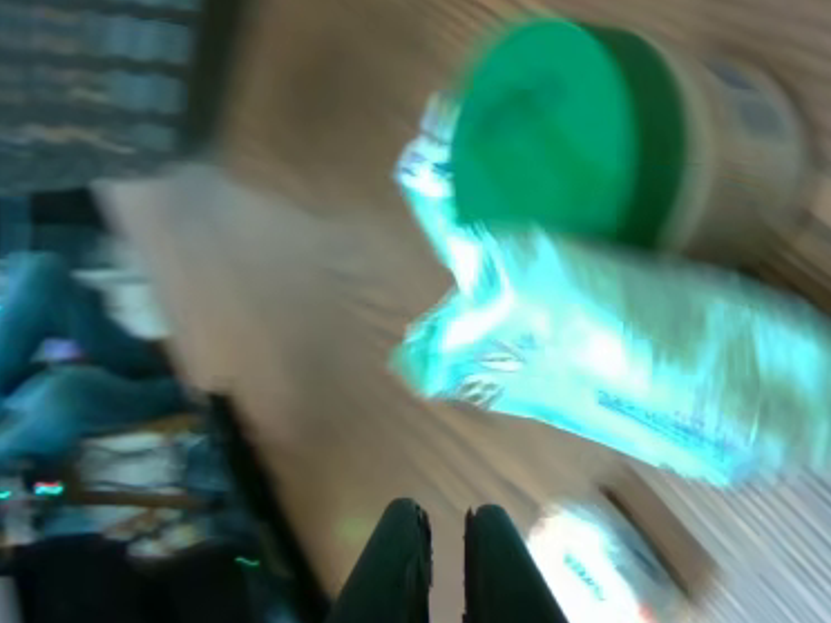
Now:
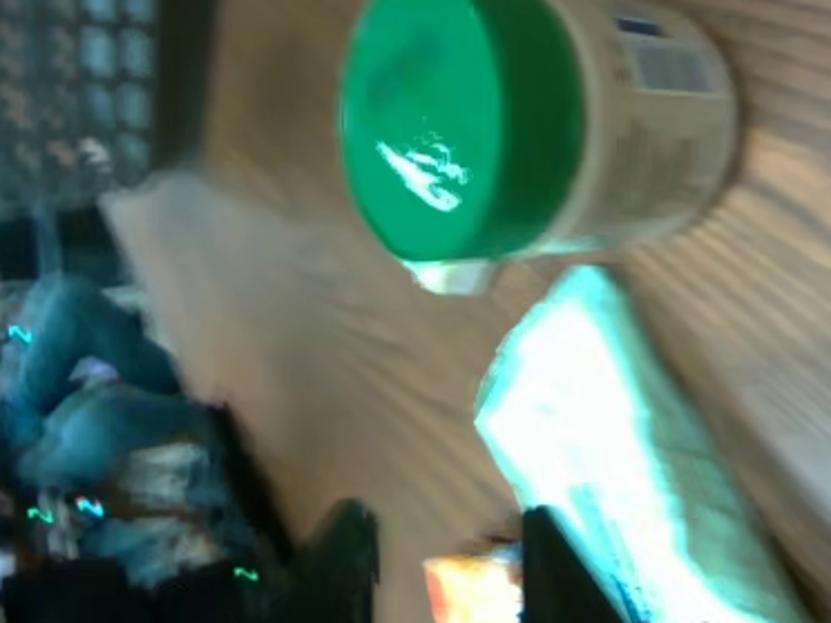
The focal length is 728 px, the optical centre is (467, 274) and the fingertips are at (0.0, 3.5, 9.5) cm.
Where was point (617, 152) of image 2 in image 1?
[719, 194]
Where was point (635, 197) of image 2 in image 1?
[722, 233]
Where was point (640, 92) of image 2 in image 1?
[738, 141]
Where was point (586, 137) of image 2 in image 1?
[691, 177]
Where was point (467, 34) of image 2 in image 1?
[600, 81]
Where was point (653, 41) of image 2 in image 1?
[746, 95]
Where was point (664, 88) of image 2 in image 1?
[754, 137]
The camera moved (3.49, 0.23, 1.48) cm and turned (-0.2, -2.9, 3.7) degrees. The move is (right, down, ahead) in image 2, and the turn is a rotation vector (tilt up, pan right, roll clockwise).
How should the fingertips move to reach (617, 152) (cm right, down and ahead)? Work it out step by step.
In image 1: (719, 194)
Lens distortion: small
Without the rotation = (719, 194) rotated by (0.2, 2.9, -3.7) degrees = (755, 172)
Shift in x = 755 − 617 = 138 px
Pixels from centre = 755 − 467 = 288 px
Depth = (focal length × move right − pixels from centre × move ahead) / shift = (728 × 3.49 − 288 × 1.48) / 138 = (2540.72 − 426.24) / 138 = 2114.48 / 138 = 15.3 cm
Right of the camera = (x − centre x) × depth / focal length = (617 − 467) × 15.3 / 728 = 3.2 cm
Down from the camera = (y − centre y) × depth / focal length = (152 − 274) × 15.3 / 728 = -2.6 cm
Offset = (right, down, depth) − fingertips = (3.2, -2.6, 15.3) − (0.0, 3.5, 9.5) = (3.2, -6.1, 5.8) cm
Between the fingers? no
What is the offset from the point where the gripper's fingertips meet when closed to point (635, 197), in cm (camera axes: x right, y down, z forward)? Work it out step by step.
In image 1: (722, 233)
Lens distortion: small
Without the rotation = (722, 233) rotated by (0.2, 2.9, -3.7) degrees = (761, 212)
Shift in x = 761 − 635 = 126 px
Pixels from centre = 761 − 467 = 294 px
Depth = (focal length × move right − pixels from centre × move ahead) / shift = (728 × 3.49 − 294 × 1.48) / 126 = (2540.72 − 435.12) / 126 = 2105.6 / 126 = 16.7 cm
Right of the camera = (x − centre x) × depth / focal length = (635 − 467) × 16.7 / 728 = 3.9 cm
Down from the camera = (y − centre y) × depth / focal length = (197 − 274) × 16.7 / 728 = -1.8 cm
Offset = (right, down, depth) − fingertips = (3.9, -1.8, 16.7) − (0.0, 3.5, 9.5) = (3.9, -5.3, 7.2) cm
Between the fingers? no
